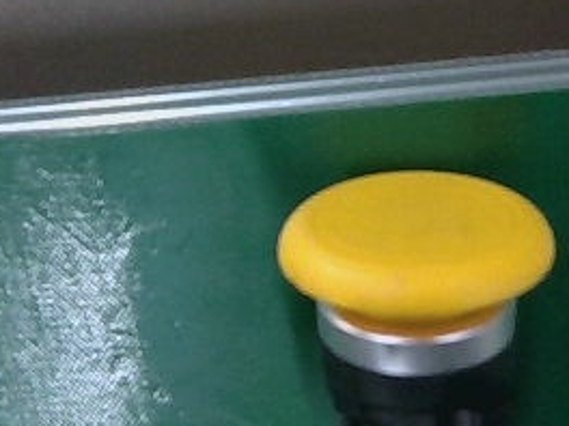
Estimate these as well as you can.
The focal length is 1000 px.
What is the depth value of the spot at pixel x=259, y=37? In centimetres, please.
22.6 centimetres
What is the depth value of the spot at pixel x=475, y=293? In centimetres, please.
14.7 centimetres
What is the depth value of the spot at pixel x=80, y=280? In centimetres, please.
17.6 centimetres
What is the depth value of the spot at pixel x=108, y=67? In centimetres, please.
23.4 centimetres
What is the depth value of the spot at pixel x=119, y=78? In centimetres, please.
23.5 centimetres
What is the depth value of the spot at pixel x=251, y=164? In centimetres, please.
16.4 centimetres
